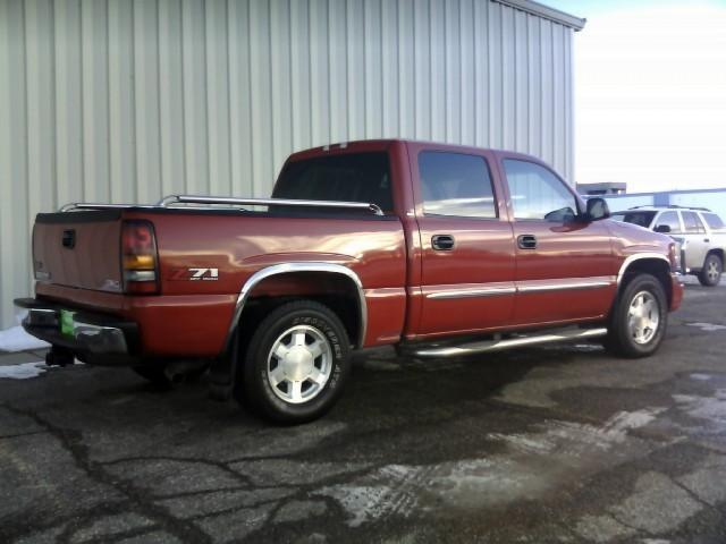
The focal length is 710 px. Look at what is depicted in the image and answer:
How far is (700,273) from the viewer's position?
50.2ft

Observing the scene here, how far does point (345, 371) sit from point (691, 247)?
1260 centimetres

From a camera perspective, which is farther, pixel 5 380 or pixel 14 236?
pixel 14 236

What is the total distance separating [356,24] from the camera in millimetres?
10492

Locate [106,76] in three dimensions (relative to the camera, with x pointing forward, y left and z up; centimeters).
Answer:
(844, 307, 234)

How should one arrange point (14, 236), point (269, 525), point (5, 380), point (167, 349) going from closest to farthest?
point (269, 525) → point (167, 349) → point (5, 380) → point (14, 236)

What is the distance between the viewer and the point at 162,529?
3000 millimetres

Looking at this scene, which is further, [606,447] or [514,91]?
[514,91]

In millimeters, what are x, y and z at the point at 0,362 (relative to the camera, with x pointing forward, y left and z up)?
(6668, 3422, -852)

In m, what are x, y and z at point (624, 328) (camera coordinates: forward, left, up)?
(6.46, -2.39, -0.51)

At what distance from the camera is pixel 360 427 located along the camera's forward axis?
14.7ft

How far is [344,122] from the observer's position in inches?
414

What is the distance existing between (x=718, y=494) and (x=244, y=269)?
2707 mm

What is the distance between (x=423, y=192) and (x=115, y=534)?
3.04m

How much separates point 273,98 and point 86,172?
2740mm

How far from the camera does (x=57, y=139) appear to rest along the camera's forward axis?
8172 millimetres

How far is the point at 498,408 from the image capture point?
194 inches

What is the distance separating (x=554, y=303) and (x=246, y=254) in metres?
2.84

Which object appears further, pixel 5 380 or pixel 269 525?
pixel 5 380

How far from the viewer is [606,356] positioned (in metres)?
6.82

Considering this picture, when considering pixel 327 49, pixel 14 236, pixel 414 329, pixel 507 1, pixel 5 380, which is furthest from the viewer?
pixel 507 1

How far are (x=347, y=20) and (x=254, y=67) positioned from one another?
1.79 m

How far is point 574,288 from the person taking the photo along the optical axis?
590cm
